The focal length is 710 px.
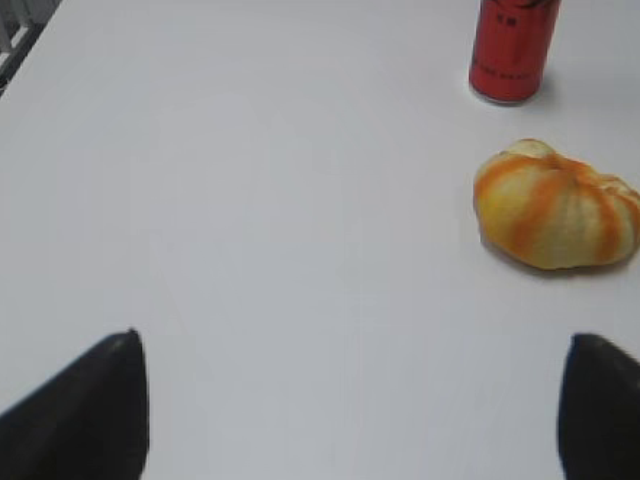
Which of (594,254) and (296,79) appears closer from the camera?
(594,254)

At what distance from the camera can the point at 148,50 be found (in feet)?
1.853

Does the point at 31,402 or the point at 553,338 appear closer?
the point at 31,402

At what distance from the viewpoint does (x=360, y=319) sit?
1.283 feet

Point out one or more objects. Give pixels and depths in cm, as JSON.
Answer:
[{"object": "croissant", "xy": [559, 205], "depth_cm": 39.4}]

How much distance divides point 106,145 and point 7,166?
0.207ft

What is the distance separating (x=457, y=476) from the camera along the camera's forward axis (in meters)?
0.336

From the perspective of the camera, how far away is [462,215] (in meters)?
0.445

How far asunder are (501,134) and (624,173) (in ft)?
0.285

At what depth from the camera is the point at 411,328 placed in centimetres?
38.7

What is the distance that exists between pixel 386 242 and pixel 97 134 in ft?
0.721

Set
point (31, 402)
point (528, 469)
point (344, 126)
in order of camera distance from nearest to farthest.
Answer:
point (31, 402), point (528, 469), point (344, 126)

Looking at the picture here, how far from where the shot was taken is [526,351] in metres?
0.383

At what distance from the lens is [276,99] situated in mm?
520

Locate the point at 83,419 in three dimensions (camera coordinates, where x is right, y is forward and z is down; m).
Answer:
(-0.031, 0.097, 0.024)

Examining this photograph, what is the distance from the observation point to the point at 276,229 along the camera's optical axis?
43.7 cm

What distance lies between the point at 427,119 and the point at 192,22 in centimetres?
22.3

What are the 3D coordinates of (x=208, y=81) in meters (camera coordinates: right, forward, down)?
(-0.084, 0.535, -0.120)
